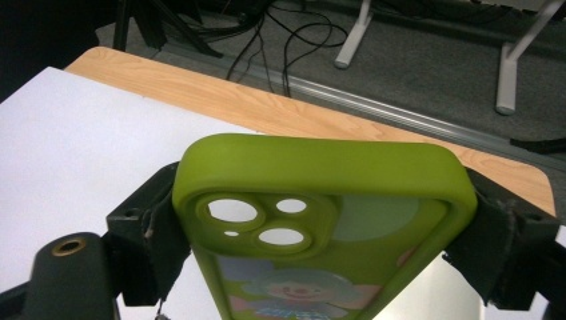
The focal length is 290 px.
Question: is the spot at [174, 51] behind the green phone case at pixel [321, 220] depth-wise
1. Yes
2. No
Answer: 1

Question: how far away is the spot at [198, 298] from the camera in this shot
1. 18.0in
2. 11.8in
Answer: 2

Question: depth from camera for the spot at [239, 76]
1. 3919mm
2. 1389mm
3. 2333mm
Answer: 2

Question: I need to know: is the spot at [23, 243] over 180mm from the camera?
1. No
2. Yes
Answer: 2

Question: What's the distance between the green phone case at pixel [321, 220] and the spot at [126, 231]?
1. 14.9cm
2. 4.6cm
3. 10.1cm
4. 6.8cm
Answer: 2

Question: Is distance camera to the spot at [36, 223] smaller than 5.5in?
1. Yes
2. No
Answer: 2

